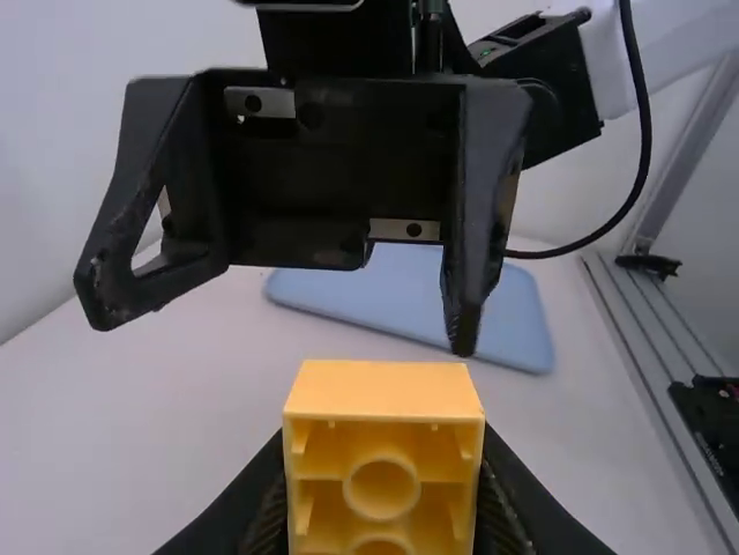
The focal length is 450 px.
As for the surface at 609,95 and the surface at 560,297, the farther away is the surface at 560,297.
The range from the camera to the surface at 107,100 is 509mm.
From the camera, the surface at 84,495 is more distant than the surface at 351,427 by 252mm.
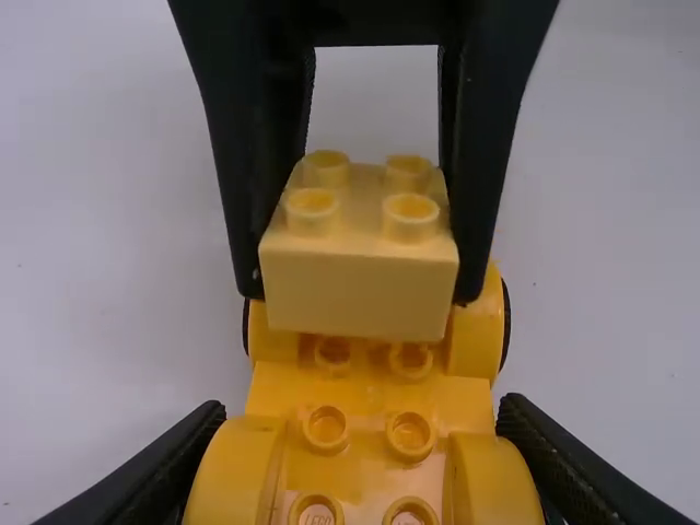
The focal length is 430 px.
As for the surface at 429,398 and the surface at 334,41, the farther away is the surface at 334,41.
The range from the camera to the surface at 594,39 is 260mm.
